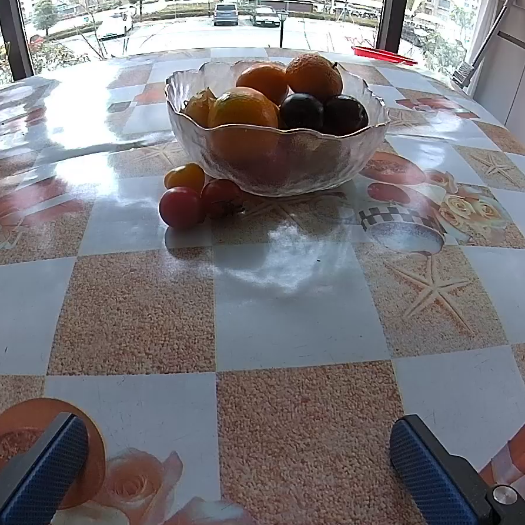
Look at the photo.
If this image were mirrored top-to-bottom, would the orange near (267, 76) then be to the right or left of the red fruit near (179, 206)?
=> right
Which way would a fan aimed from the red fruit near (179, 206) at the orange near (267, 76) push the air, left or right as seen by the camera?
=> right
